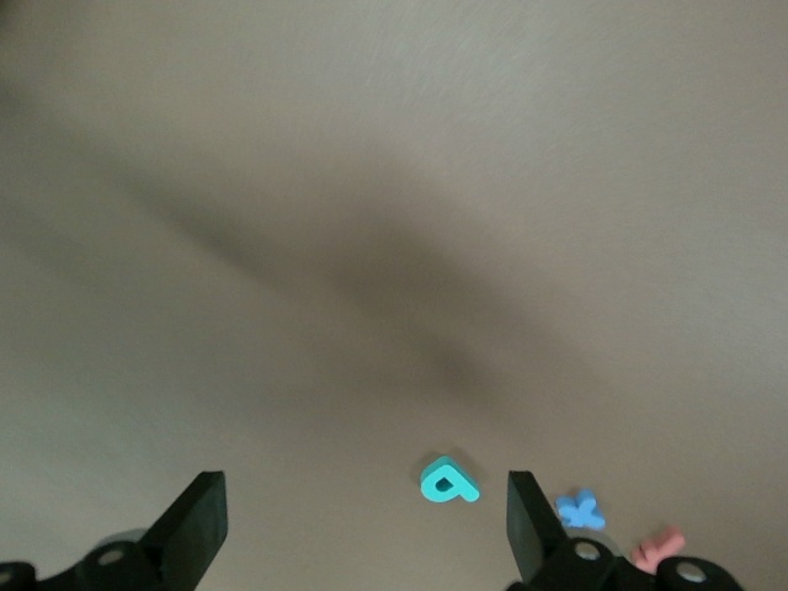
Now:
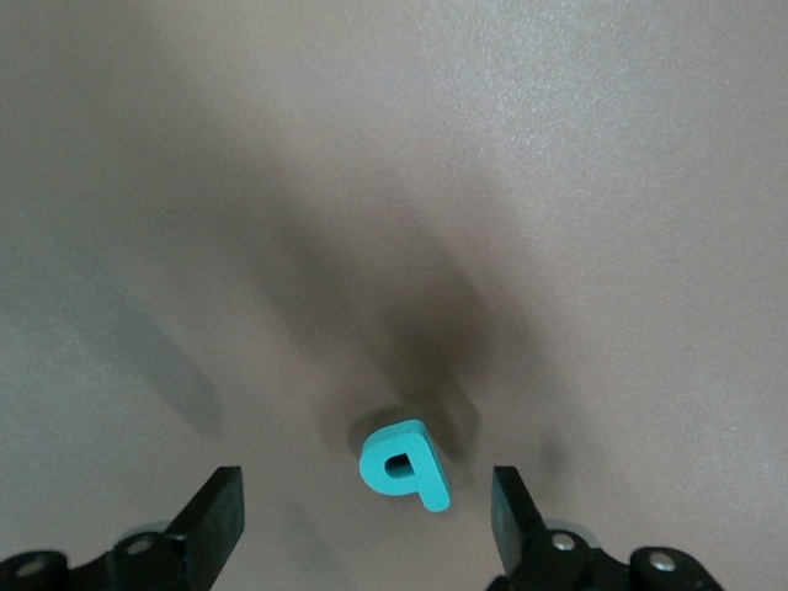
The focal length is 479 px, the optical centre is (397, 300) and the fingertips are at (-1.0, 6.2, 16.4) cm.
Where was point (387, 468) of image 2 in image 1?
[437, 487]
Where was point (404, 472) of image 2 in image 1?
[447, 487]
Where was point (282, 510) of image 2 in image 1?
[371, 521]
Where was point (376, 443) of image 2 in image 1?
[427, 476]
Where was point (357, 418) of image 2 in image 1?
[411, 465]
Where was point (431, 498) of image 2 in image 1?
[468, 495]
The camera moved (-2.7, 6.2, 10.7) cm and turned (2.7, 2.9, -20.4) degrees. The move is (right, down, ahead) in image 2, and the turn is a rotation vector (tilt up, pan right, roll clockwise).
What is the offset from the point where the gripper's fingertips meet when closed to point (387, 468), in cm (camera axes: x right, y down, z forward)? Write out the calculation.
Same point in image 1: (437, 487)
Lens distortion: small
Without the rotation = (437, 487) rotated by (-2.7, -2.9, 20.4) degrees = (341, 511)
Shift in x = 341 - 387 = -46 px
Pixels from centre = 341 - 397 = -56 px
Depth = (focal length * move right - pixels from centre * move ahead) / shift = (479 * (-2.7) - (-56) * 10.7) / (-46) = (-1293.3 - (-599.2)) / (-46) = -694.1 / (-46) = 15.1 cm
Right of the camera = (x - centre x) * depth / focal length = (387 - 397) * 15.1 / 479 = -0.3 cm
Down from the camera = (y - centre y) * depth / focal length = (468 - 300) * 15.1 / 479 = 5.3 cm
Offset = (right, down, depth) - fingertips = (-0.3, 5.3, 15.1) - (-1.0, 6.2, 16.4) = (0.7, -0.9, -1.3) cm
If I closed now, would that point be between the fingertips? maybe
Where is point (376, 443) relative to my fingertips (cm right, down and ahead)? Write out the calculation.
Same point in image 1: (427, 476)
Lens distortion: small
Without the rotation = (427, 476) rotated by (-2.7, -2.9, 20.4) degrees = (335, 497)
Shift in y = 497 - 443 = 54 px
Pixels from centre = 497 - 300 = 197 px
Depth = (focal length * move down - pixels from centre * move ahead) / shift = (479 * 6.2 - 197 * 10.7) / 54 = (2969.8 - 2107.9) / 54 = 861.9 / 54 = 16.0 cm
Right of the camera = (x - centre x) * depth / focal length = (376 - 397) * 16.0 / 479 = -0.7 cm
Down from the camera = (y - centre y) * depth / focal length = (443 - 300) * 16.0 / 479 = 4.8 cm
Offset = (right, down, depth) - fingertips = (-0.7, 4.8, 16.0) - (-1.0, 6.2, 16.4) = (0.3, -1.4, -0.4) cm
If I closed now, would that point be between the fingertips? maybe
